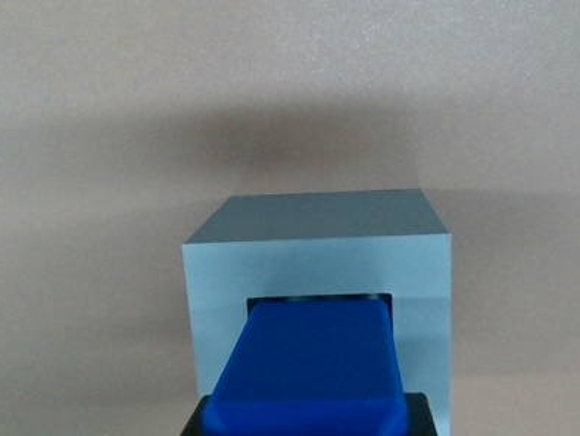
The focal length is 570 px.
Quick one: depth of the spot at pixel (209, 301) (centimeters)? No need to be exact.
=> 20 centimetres.
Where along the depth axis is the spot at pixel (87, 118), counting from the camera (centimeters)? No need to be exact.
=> 27 centimetres.
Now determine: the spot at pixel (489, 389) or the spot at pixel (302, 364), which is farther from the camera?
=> The spot at pixel (489, 389).
